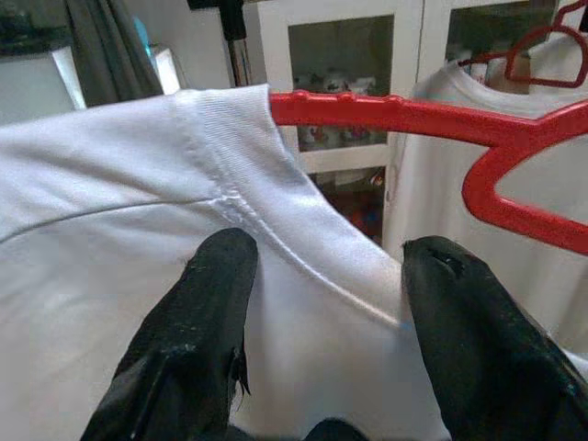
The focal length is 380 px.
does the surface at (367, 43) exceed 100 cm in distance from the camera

No.

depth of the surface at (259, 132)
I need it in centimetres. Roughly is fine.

10 cm.

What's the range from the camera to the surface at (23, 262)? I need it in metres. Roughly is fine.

0.12 m.

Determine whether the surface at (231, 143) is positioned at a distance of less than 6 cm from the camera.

No.

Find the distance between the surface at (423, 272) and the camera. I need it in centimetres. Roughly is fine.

9 cm.

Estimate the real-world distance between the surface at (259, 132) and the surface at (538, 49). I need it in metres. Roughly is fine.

0.53 m.

